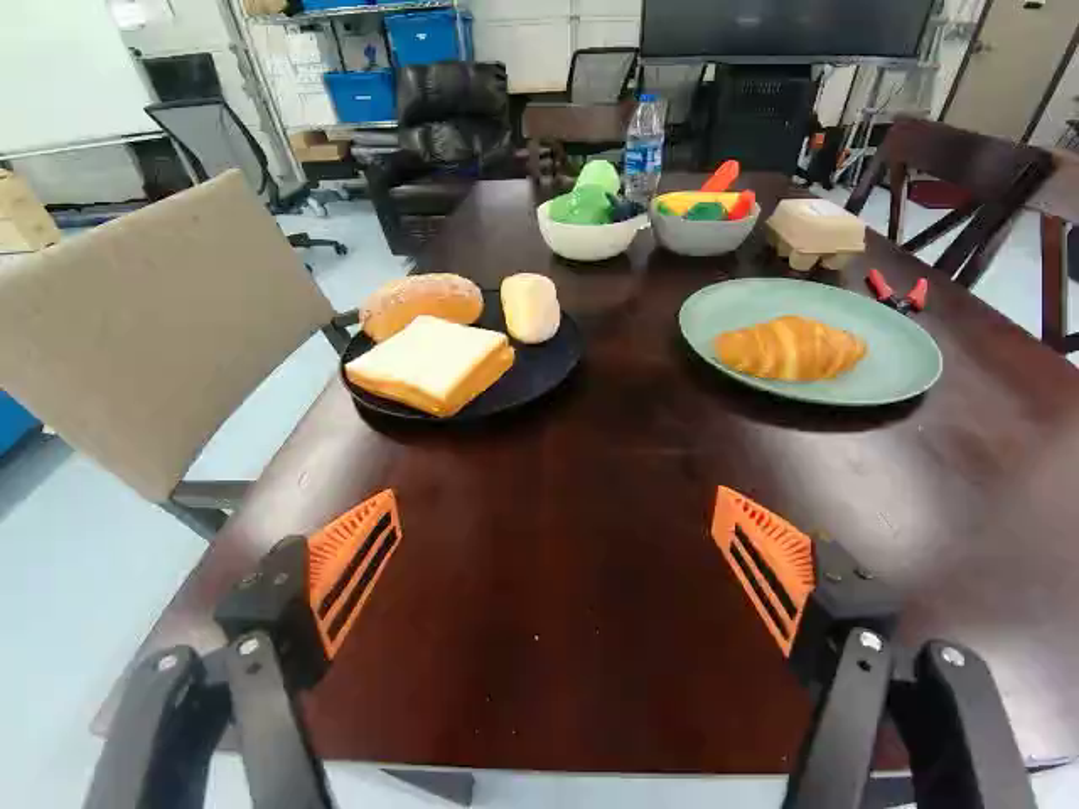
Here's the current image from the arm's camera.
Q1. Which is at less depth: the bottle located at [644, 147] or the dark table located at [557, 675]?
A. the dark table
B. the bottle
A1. A.

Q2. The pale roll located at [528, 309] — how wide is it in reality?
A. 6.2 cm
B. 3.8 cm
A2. A.

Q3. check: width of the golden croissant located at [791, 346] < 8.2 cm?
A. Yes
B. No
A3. A.

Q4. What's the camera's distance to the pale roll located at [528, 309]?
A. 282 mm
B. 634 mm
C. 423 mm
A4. C.

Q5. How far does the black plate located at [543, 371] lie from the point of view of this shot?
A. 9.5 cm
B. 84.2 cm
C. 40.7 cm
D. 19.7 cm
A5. C.

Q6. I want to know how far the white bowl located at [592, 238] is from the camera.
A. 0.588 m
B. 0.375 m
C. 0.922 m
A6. A.

